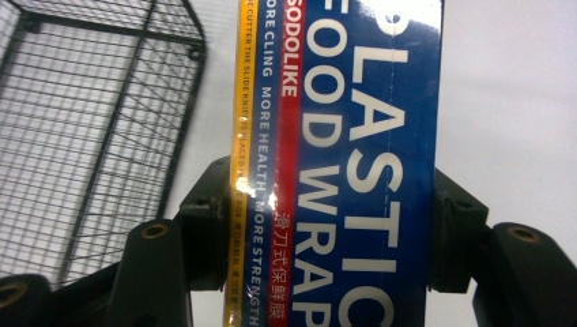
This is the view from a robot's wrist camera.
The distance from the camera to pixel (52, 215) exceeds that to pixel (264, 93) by 8 inches.
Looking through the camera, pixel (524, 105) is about 11 inches away.
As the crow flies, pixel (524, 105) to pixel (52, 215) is 18 inches.
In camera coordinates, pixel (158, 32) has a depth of 12 inches.
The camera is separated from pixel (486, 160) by 10 inches.
